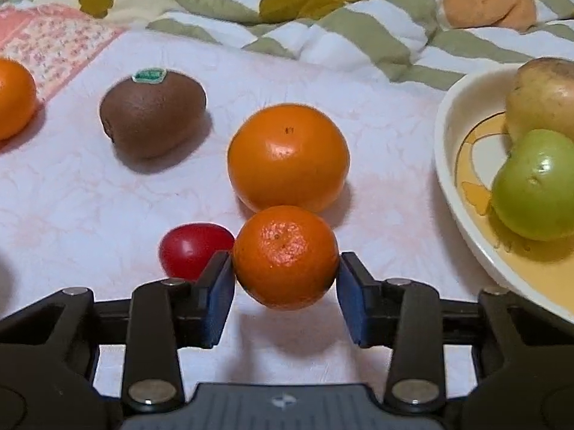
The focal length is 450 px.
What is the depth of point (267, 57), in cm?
32.8
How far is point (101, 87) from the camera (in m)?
0.302
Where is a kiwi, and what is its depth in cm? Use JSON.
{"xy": [154, 110], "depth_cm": 23.5}
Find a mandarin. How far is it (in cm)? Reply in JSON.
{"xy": [283, 251], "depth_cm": 12.9}
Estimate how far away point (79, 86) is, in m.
0.303
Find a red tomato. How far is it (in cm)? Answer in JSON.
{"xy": [187, 248], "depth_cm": 18.8}
